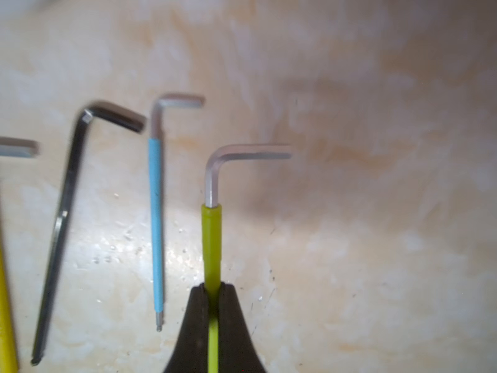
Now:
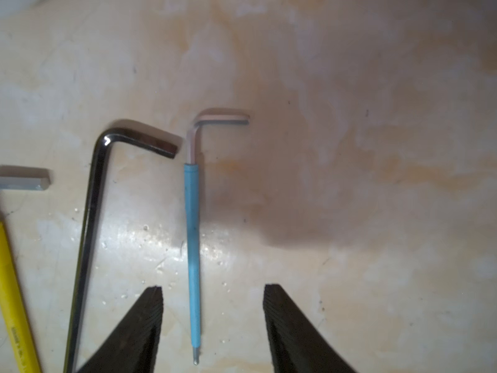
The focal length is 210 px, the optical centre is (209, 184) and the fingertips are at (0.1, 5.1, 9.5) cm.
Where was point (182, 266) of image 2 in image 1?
[147, 232]
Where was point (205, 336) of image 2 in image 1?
[168, 304]
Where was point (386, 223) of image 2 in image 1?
[321, 197]
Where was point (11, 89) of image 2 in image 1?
[11, 74]
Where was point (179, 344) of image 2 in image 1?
[144, 311]
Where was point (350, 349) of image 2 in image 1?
[301, 320]
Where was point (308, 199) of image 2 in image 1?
[254, 173]
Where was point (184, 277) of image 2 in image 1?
[149, 243]
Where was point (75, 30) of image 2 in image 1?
[65, 28]
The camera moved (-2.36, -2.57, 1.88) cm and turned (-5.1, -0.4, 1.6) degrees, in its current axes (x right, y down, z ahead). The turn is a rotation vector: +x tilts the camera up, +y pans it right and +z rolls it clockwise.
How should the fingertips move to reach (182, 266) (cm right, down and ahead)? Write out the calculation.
In image 1: (147, 232)
Lens distortion: small
With the camera's turn undone = (147, 232) rotated by (5.1, 0.4, -1.6) degrees = (151, 214)
Parallax in y = 214 − 266 = -52 px
Pixels from centre = 214 − 184 = 30 px
Depth = (focal length × move down − pixels from centre × move ahead) ÷ parallax = (210 × (-2.57) − 30 × 1.88) ÷ (-52) = (-539.7 − 56.4) ÷ (-52) = -596.1 ÷ (-52) = 11.5 cm
Right of the camera ≈ -1.5 cm
Down from the camera ≈ 4.2 cm
Offset = (right, down, depth) − fingertips = (-1.5, 4.2, 11.5) − (0.1, 5.1, 9.5) = (-1.6, -0.9, 2.0) cm
Between the fingers? no
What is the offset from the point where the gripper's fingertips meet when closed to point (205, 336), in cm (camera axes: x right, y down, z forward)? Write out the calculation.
In image 1: (168, 304)
Lens distortion: small
With the camera's turn undone = (168, 304) rotated by (5.1, 0.4, -1.6) degrees = (174, 281)
Parallax in y = 281 − 336 = -55 px
Pixels from centre = 281 − 184 = 97 px
Depth = (focal length × move down − pixels from centre × move ahead) ÷ parallax = (210 × (-2.57) − 97 × 1.88) ÷ (-55) = (-539.7 − 182.36) ÷ (-55) = -722.06 ÷ (-55) = 13.1 cm
Right of the camera ≈ -0.3 cm
Down from the camera ≈ 8.9 cm
Offset = (right, down, depth) − fingertips = (-0.3, 8.9, 13.1) − (0.1, 5.1, 9.5) = (-0.4, 3.8, 3.6) cm
Between the fingers? no
